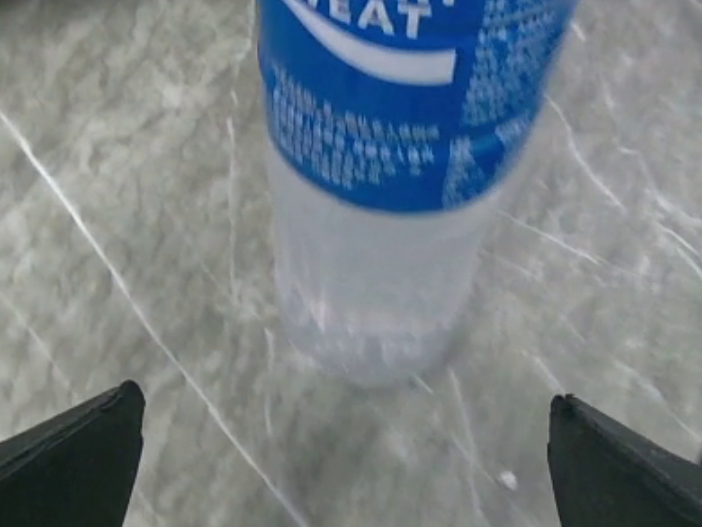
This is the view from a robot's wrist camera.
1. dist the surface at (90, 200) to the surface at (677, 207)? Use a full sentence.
The vector from the surface at (90, 200) to the surface at (677, 207) has a length of 11.1 inches.
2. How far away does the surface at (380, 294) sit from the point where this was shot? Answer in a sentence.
The distance between the camera and the surface at (380, 294) comes out to 7.8 inches.
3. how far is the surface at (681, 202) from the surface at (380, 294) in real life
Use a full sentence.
The straight-line distance between the surface at (380, 294) and the surface at (681, 202) is 9.0 inches.
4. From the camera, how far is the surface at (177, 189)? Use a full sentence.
The distance between the lens and the surface at (177, 189) is 12.7 inches.
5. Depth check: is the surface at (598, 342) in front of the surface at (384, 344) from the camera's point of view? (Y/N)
N.
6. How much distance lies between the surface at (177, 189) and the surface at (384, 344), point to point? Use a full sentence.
The real-world distance between the surface at (177, 189) and the surface at (384, 344) is approximately 5.4 inches.
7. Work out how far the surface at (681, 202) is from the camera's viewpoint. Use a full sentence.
Along the camera's viewing axis, the surface at (681, 202) is 14.0 inches out.
